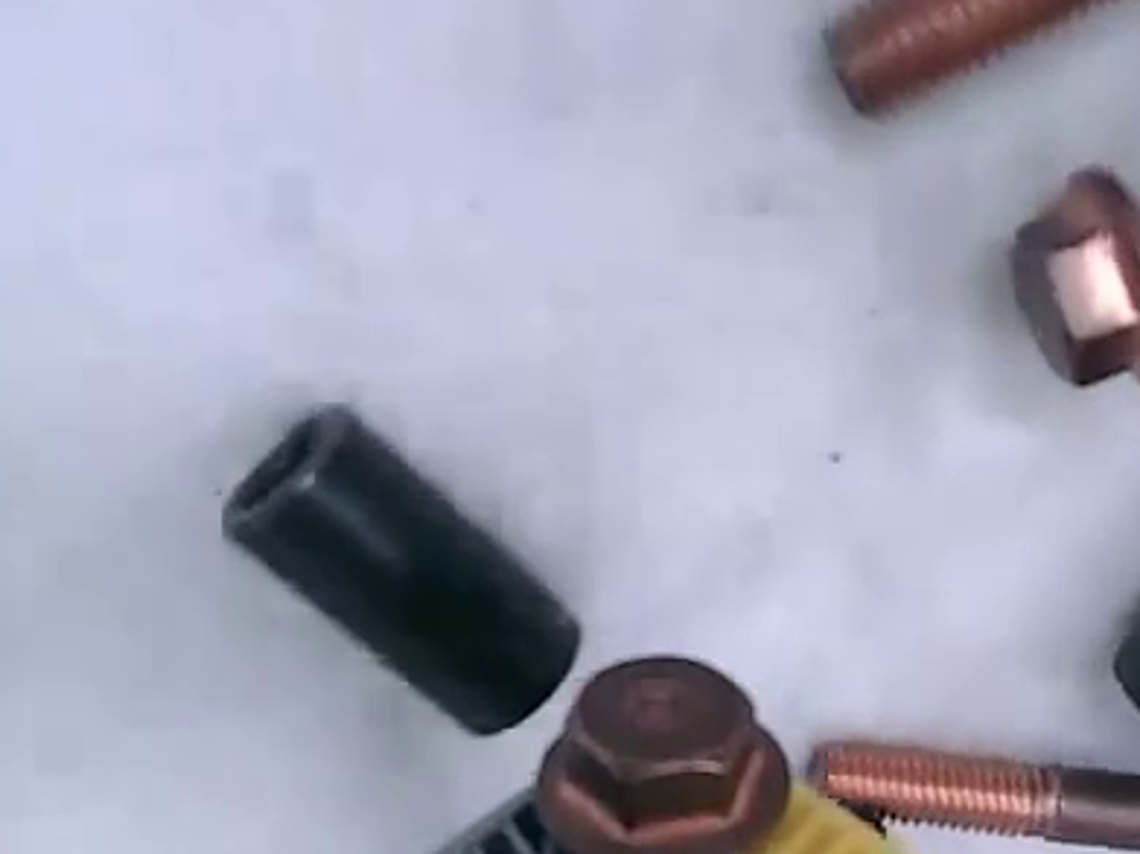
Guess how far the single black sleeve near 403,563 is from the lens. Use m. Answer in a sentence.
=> In this image, the depth of the single black sleeve near 403,563 is roughly 0.125 m.
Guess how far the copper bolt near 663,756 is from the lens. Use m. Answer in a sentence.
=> In this image, the depth of the copper bolt near 663,756 is roughly 0.107 m.
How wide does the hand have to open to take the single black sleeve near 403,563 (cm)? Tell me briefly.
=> The single black sleeve near 403,563 is roughly 1.6 cm across.
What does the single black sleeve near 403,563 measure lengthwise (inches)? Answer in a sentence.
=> The estimated length of the single black sleeve near 403,563 is 1.4 in.
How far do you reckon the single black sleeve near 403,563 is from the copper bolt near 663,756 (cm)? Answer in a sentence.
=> Going straight from the single black sleeve near 403,563 to the copper bolt near 663,756 covers 3.5 cm.
